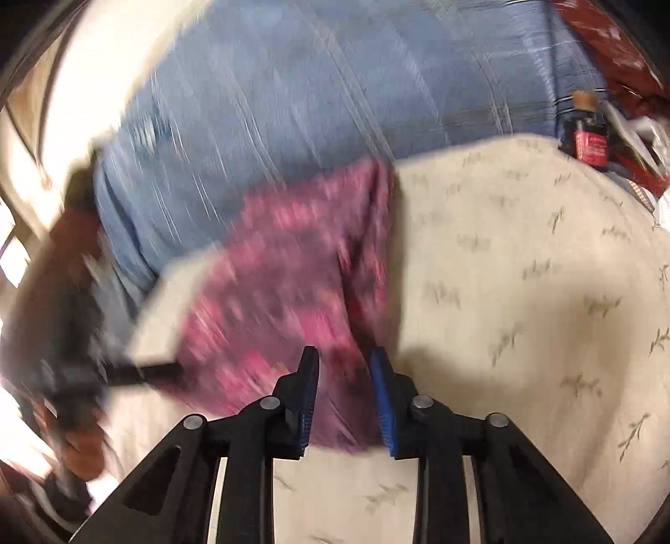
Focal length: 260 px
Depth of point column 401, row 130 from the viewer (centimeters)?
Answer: 27.4 cm
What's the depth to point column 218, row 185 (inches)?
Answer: 15.3 in
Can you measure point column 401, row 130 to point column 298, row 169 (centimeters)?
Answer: 15.4 cm
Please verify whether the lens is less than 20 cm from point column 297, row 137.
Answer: no
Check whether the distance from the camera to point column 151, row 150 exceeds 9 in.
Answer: yes
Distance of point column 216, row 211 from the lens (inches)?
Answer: 16.6 in
